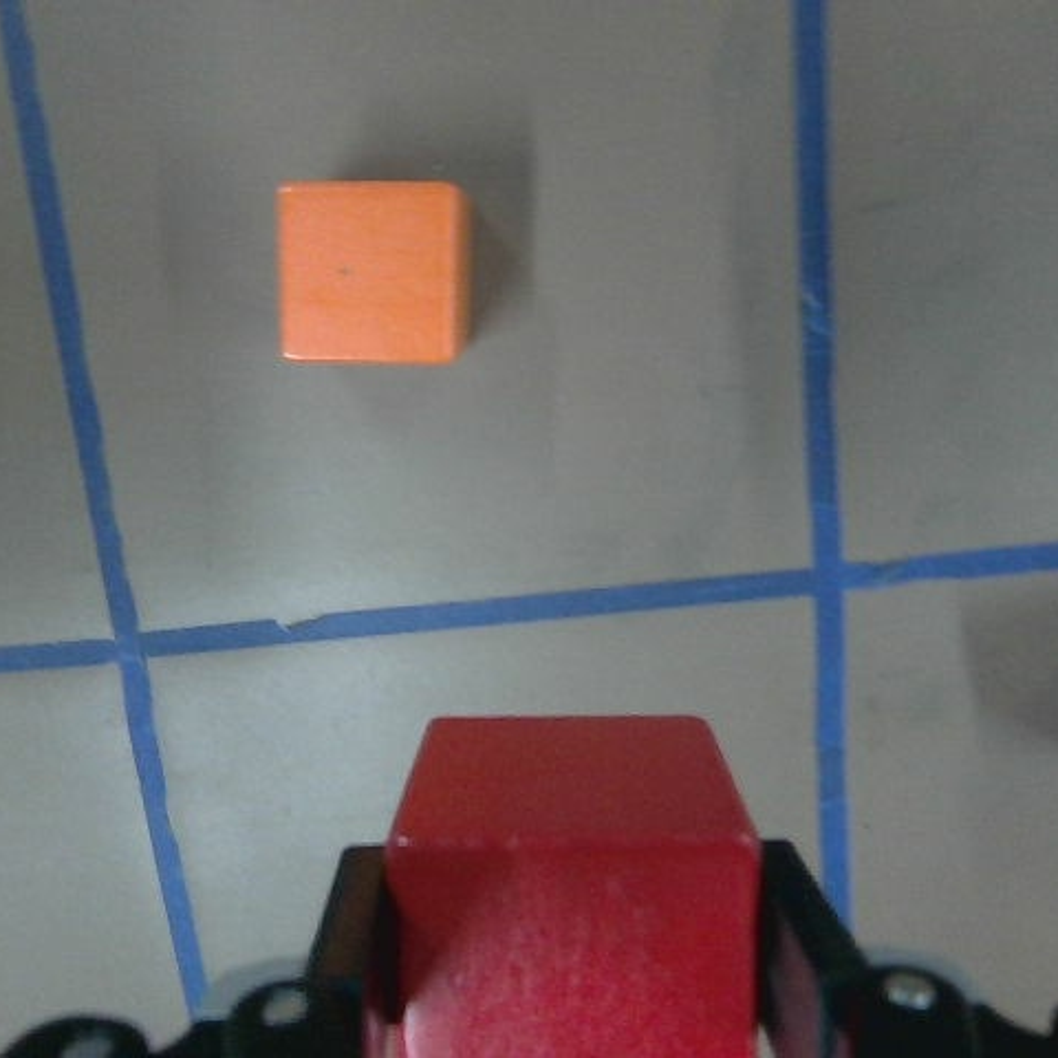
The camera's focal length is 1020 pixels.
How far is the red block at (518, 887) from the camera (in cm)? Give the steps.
Real size ~ 4.8 cm
Edges: (389, 887), (757, 887)
Size in the image = 757 - 389 = 368 px
Depth = focal length * real size / size in the image = 1020 * 4.8 / 368 = 13.3 cm
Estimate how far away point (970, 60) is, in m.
0.305
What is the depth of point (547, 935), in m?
0.134
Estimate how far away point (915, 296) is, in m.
0.322
